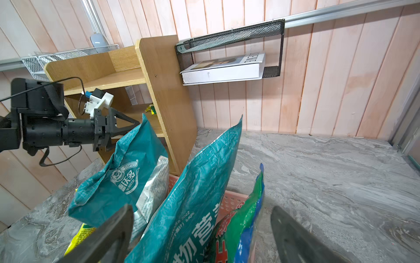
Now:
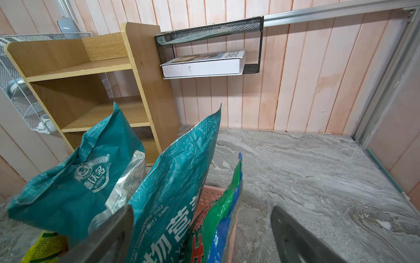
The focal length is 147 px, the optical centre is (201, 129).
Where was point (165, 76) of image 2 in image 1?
[184, 82]
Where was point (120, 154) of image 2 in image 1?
[147, 159]
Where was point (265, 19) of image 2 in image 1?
[286, 20]
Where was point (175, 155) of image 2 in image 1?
[200, 165]
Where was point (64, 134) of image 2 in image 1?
hidden
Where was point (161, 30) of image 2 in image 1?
[180, 39]
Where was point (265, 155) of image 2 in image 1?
[286, 160]
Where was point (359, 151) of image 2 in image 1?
[399, 157]
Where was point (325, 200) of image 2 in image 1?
[356, 211]
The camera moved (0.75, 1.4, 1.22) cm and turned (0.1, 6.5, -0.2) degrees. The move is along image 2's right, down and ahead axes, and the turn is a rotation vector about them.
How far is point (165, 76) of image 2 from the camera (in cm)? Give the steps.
Match in image 1: (184, 82)
Lens distortion: small
Corrected for the turn = (184, 82) rotated by (-0.1, -6.5, 0.2) degrees = (167, 81)
Parallax in y = 81 - 76 = 5 px, too small to triangulate
Depth by eye ~ 50.3 cm
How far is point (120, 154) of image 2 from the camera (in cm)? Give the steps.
Match in image 1: (147, 159)
Lens distortion: small
Corrected for the turn = (147, 159) rotated by (-0.1, -6.5, 0.2) degrees = (127, 161)
Parallax in x = 127 - 120 = 7 px, too small to triangulate
Depth by eye ~ 27.1 cm
